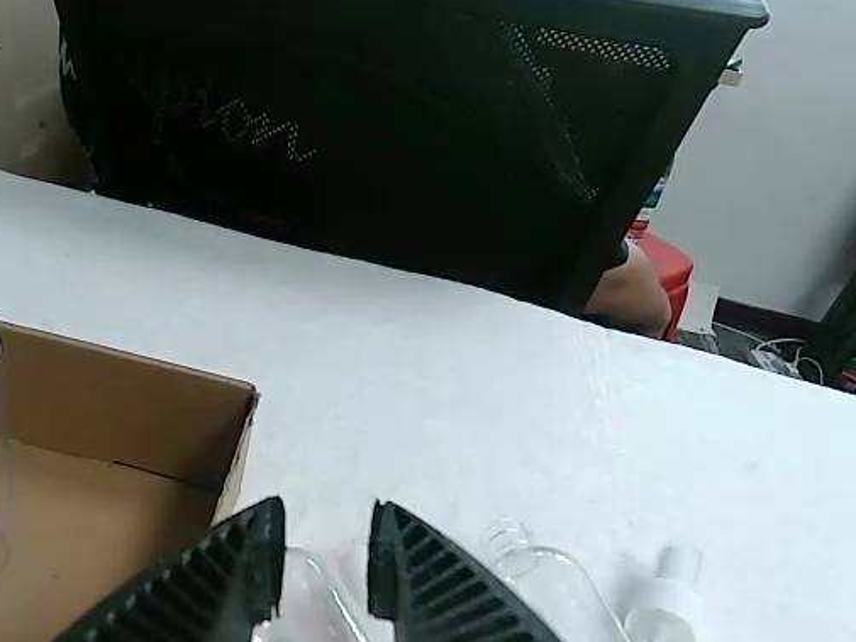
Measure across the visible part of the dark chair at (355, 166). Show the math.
Real size ≈ 47.3 cm
Endpoints: (94, 166), (670, 166)
Size in pixels = 670 - 94 = 576 px
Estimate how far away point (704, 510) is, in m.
0.352
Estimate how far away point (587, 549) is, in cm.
31.6
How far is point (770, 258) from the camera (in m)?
2.348
